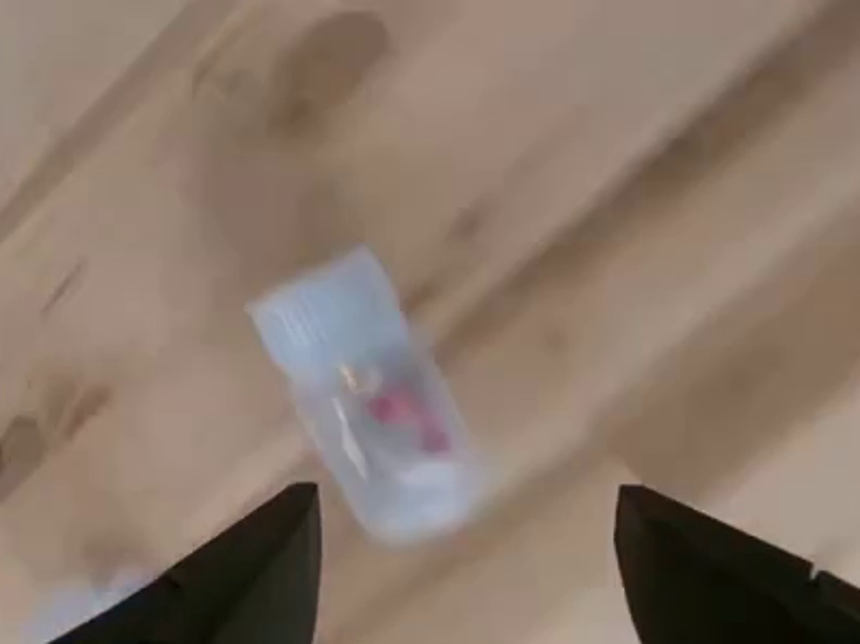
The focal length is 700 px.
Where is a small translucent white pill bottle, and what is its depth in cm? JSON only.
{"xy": [372, 400], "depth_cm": 17.6}
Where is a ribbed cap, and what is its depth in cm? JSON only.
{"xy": [329, 316], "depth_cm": 17.0}
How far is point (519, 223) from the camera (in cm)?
16.9
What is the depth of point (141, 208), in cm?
16.1
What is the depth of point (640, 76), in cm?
16.4
